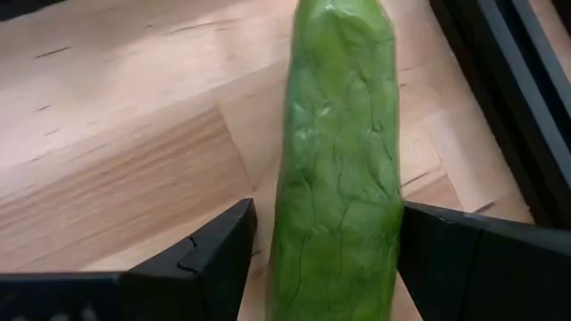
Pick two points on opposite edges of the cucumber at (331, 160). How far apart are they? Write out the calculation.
Actual size: about 3.4 cm
Endpoints: (283, 156), (398, 167)
Size in the image = sqrt((398 - 283)^2 + (167 - 156)^2) = 116 px
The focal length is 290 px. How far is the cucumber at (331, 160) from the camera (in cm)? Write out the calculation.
Distance = focal length * actual size / size in the image = 290 * 3.4 / 116 = 8.5 cm
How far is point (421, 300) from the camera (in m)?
0.08
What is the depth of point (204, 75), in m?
0.12
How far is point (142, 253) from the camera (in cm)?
10.6
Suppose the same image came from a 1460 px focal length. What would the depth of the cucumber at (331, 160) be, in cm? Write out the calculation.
Distance = focal length * actual size / size in the image = 1460 * 3.4 / 116 = 42.8 cm
